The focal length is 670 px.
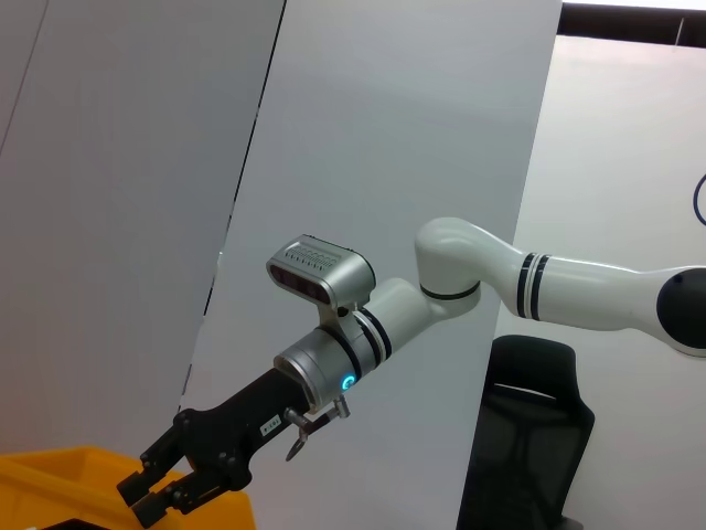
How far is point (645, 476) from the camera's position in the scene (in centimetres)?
245.1

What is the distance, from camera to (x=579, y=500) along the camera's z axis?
8.141 ft

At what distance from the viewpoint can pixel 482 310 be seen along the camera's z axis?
898 mm

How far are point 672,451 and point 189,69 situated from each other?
2.315 m

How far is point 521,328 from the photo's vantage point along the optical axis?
2.587 meters

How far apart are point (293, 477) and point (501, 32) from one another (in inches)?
26.54

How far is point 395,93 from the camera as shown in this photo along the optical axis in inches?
37.51

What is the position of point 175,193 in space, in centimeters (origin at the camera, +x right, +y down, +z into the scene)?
(-20.9, -9.2, 83.2)

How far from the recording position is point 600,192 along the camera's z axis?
2.653 meters

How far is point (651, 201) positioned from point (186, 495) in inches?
98.49

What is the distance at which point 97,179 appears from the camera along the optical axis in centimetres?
69.9

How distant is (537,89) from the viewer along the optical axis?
3.036ft

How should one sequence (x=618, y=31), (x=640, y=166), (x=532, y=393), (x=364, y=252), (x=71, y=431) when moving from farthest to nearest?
(x=618, y=31)
(x=640, y=166)
(x=532, y=393)
(x=364, y=252)
(x=71, y=431)

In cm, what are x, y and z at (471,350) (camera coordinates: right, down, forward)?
(16.8, 11.0, 89.2)

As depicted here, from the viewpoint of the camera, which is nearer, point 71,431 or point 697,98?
point 71,431

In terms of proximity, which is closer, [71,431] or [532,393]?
[71,431]

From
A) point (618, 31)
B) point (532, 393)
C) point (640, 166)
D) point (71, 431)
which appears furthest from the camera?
point (618, 31)

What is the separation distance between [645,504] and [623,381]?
0.438 metres

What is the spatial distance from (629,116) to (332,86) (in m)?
2.113

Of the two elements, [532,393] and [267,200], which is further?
[532,393]

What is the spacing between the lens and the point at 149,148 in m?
0.767

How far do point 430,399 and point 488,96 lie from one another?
1.385 ft

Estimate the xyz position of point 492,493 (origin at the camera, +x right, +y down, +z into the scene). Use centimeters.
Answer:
(49.6, 75.8, 227.6)
